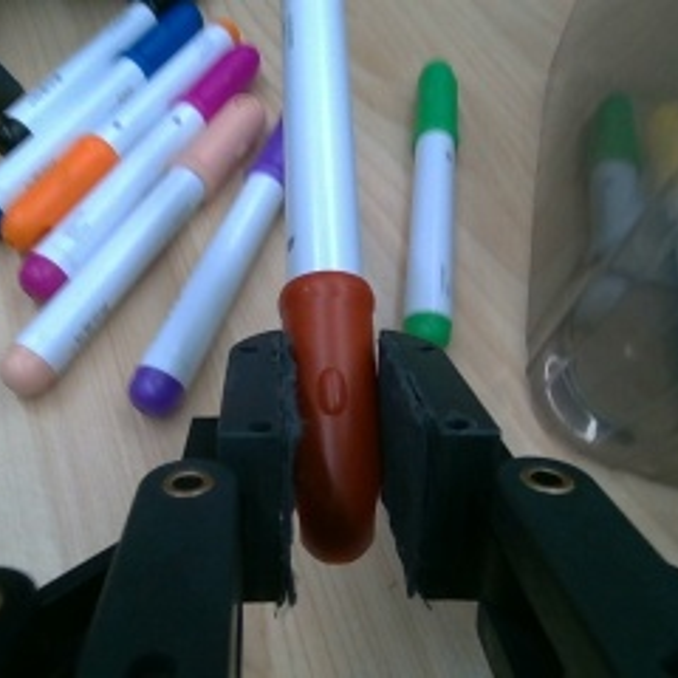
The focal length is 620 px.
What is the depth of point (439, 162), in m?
0.22
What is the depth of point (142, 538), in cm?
6.1
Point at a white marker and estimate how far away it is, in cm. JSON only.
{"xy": [69, 320], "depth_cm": 17.5}
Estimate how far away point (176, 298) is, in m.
0.20
